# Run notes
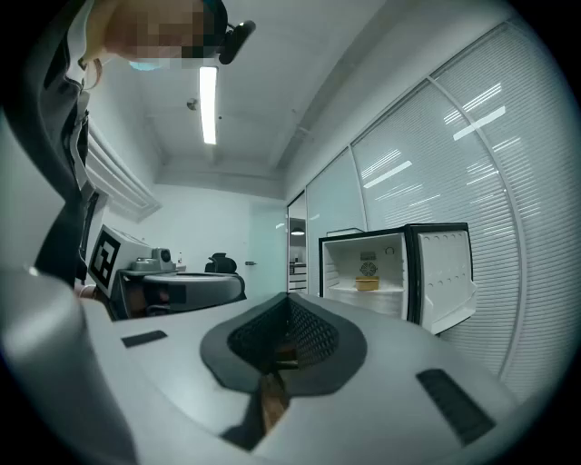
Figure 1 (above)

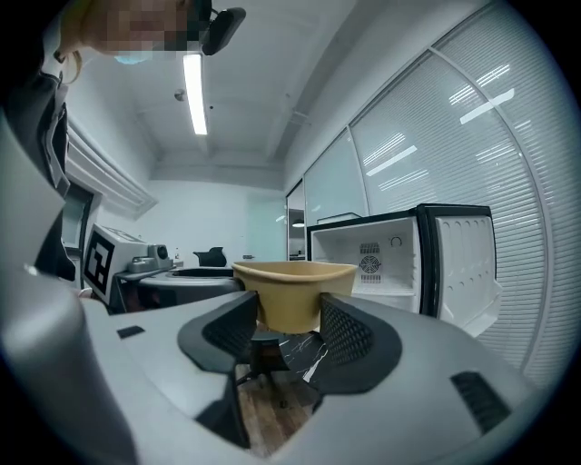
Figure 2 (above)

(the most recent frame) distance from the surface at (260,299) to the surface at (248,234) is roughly 8.6 ft
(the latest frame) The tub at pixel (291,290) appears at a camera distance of 0.3 ft.
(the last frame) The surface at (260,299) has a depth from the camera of 0.3 ft.
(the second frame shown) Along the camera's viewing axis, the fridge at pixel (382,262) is 1.8 ft out.
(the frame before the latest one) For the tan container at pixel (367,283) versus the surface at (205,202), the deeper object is the surface at (205,202).
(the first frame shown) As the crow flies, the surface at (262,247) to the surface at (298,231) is 2.6 ft.
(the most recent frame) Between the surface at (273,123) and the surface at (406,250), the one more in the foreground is the surface at (406,250).
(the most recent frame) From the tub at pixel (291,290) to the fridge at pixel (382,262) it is 2.0 ft.
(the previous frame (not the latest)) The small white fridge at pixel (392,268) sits 2.0 ft from the camera.
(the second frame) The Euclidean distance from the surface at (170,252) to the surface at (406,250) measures 10.1 ft.
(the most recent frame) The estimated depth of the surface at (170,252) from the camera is 6.5 ft.
